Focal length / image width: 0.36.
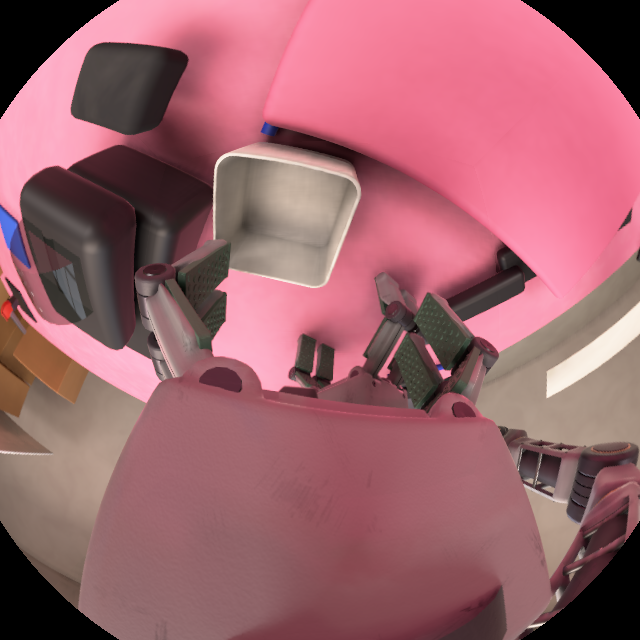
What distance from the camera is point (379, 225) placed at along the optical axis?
16.3 centimetres

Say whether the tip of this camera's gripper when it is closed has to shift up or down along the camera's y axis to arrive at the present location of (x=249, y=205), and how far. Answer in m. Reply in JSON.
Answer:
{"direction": "up", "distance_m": 0.079}

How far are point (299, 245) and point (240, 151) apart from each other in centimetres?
9.2

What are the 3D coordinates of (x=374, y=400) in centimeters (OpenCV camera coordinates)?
(3.6, 5.4, 14.3)

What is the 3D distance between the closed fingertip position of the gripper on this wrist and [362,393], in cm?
6.5

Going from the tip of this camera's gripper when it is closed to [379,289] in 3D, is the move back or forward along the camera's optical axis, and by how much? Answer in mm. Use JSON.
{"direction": "forward", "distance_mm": 57}

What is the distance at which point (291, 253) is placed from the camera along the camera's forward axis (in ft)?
0.53

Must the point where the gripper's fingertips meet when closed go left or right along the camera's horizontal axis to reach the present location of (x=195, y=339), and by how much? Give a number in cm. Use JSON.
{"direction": "left", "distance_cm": 3.2}

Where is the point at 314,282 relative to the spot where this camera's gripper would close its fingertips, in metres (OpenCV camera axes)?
(-0.006, -0.016, 0.018)

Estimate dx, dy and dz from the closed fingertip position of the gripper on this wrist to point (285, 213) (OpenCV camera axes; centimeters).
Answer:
(-2.8, -7.3, 3.0)

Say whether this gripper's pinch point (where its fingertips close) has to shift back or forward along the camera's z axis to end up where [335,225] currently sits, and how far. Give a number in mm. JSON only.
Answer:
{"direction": "forward", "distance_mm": 25}

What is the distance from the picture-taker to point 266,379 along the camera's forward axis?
1.263ft

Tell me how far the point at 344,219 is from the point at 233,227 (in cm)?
8.0

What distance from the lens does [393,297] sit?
17.2 centimetres

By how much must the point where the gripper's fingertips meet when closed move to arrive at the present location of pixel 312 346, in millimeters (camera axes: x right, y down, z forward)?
(-11, 40, 142)

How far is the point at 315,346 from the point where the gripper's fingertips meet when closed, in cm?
15.1

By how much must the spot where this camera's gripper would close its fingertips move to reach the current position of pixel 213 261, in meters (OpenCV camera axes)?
(-0.049, -0.018, -0.037)

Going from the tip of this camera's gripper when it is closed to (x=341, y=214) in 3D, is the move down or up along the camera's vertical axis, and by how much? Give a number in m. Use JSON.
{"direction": "up", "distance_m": 0.060}

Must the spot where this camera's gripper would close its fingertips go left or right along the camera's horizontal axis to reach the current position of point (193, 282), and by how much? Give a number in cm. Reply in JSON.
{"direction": "left", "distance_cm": 5.1}

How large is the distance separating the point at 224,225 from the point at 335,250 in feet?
0.24
